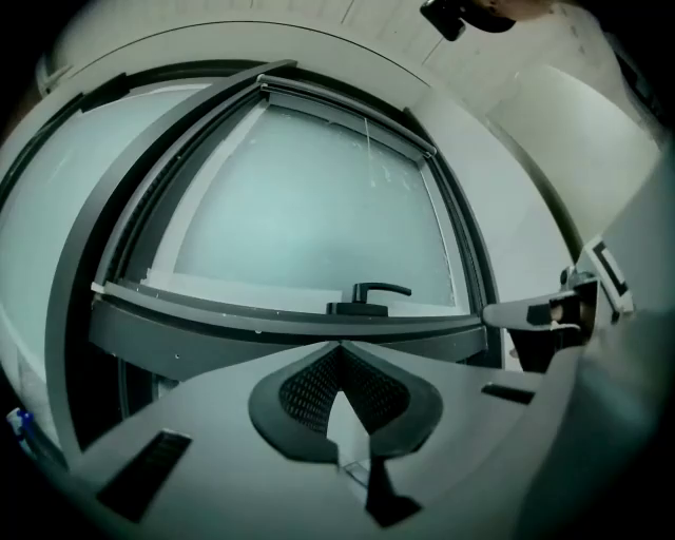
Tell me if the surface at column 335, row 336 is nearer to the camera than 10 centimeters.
No
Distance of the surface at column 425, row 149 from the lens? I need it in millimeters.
585 millimeters
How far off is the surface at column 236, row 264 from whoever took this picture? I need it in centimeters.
24.9 centimeters
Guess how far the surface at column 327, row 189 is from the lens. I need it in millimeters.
380 millimeters
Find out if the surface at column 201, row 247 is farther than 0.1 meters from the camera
Yes
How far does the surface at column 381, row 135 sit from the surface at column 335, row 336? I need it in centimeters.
77.4 centimeters
